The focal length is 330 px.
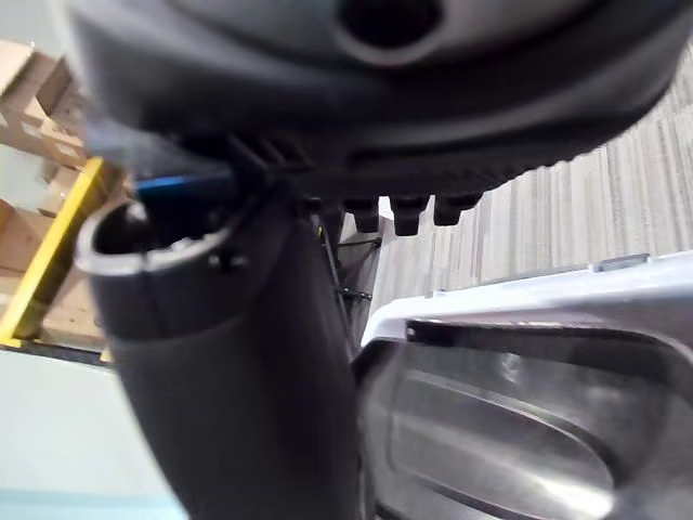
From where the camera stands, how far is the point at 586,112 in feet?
0.177

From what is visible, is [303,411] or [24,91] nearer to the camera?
[303,411]

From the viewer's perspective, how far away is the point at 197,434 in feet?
0.185

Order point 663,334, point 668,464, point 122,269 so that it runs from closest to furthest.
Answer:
point 122,269 < point 663,334 < point 668,464

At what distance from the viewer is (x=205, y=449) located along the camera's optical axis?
5.8 centimetres

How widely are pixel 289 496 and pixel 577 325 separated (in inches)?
4.27

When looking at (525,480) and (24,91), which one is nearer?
(525,480)

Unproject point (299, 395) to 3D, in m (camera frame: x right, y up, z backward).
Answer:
(-0.010, -0.024, -0.061)

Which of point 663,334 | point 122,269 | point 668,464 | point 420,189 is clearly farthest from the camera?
point 668,464

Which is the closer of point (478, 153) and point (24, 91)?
point (478, 153)

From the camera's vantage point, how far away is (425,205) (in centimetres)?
11.3

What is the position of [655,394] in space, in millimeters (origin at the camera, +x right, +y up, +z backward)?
(116, -50, -124)

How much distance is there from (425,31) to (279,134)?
26 mm

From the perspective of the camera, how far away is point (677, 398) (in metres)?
0.120

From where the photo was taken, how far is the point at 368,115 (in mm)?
52

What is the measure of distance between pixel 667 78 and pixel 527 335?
0.107 m

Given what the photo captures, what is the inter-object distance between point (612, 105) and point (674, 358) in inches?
4.44

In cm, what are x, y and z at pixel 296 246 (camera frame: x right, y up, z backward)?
(-1.1, 0.3, -6.2)

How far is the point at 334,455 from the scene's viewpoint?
2.77 inches

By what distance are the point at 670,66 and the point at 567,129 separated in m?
0.018

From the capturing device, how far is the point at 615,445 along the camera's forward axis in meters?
0.133

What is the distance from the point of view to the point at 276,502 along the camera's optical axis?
0.210ft

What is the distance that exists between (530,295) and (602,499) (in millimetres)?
147
